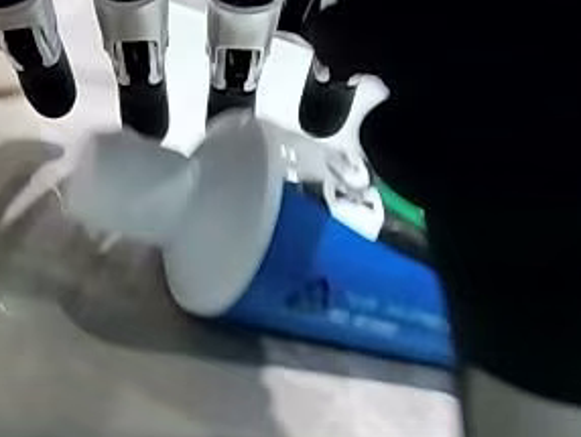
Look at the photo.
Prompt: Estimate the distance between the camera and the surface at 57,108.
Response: 17.7 cm.

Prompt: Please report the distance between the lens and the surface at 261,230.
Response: 16.2 cm.

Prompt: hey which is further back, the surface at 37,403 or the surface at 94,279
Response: The surface at 94,279.

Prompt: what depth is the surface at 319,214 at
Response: 16.9 cm.

